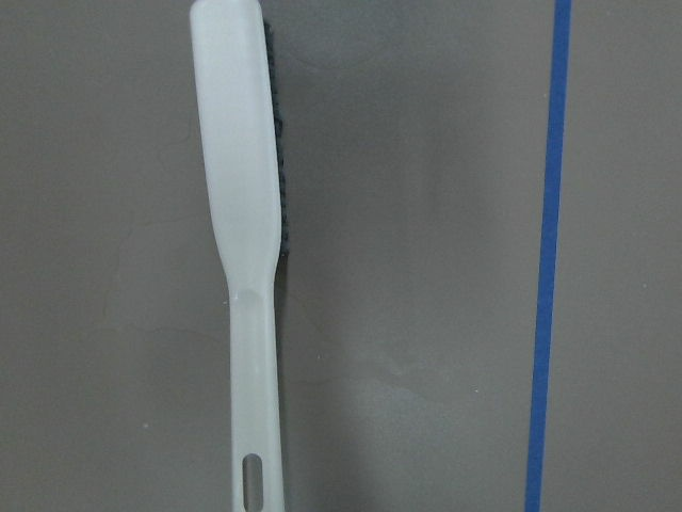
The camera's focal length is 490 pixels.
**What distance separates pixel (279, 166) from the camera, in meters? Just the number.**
0.311

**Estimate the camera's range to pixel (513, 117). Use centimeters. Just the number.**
30.7

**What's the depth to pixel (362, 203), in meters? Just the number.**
0.313

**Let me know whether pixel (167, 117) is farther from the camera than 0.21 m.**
yes

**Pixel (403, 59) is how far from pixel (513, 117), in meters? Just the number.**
0.078

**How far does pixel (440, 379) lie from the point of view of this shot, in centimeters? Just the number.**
32.1

